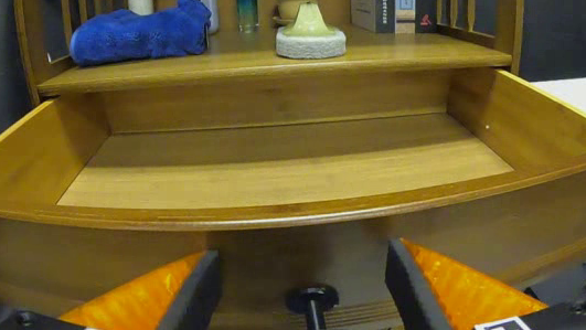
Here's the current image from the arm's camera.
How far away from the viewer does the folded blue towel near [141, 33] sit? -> 36.9 centimetres
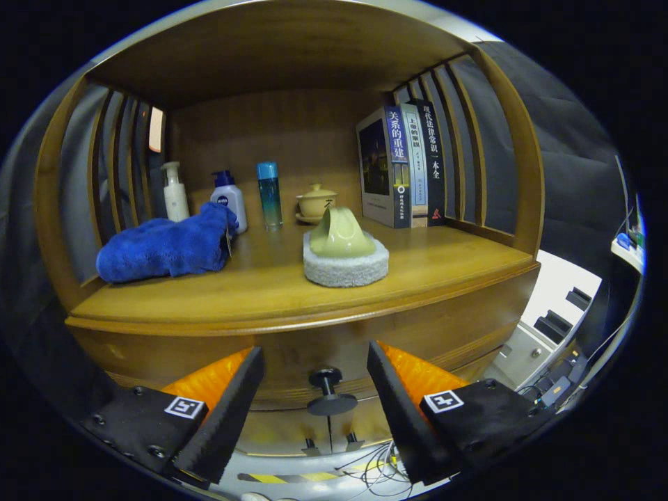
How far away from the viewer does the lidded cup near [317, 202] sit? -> 41.4 centimetres
